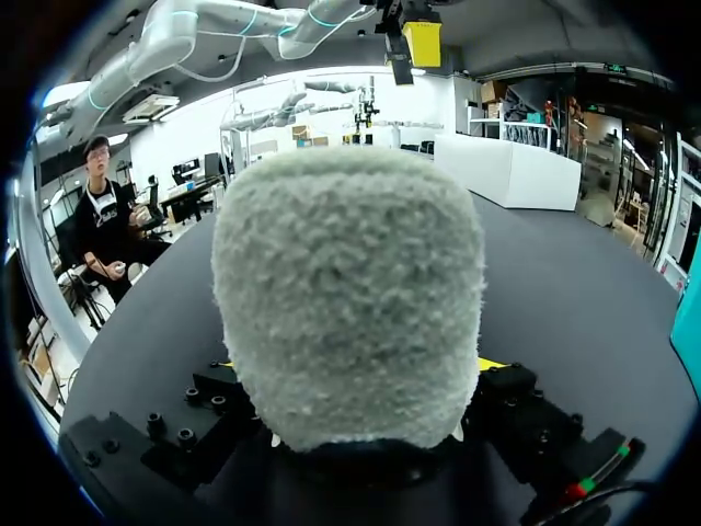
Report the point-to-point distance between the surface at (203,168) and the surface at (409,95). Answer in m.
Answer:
about 4.50 metres
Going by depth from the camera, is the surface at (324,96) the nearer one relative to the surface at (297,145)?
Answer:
yes
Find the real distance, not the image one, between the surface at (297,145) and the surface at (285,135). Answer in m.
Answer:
about 0.35 metres
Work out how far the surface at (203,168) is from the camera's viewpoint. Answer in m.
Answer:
about 3.68 metres
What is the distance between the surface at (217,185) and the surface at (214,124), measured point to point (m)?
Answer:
about 3.03 metres
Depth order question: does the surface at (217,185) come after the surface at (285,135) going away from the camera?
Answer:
no
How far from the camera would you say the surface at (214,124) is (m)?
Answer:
about 3.25 metres
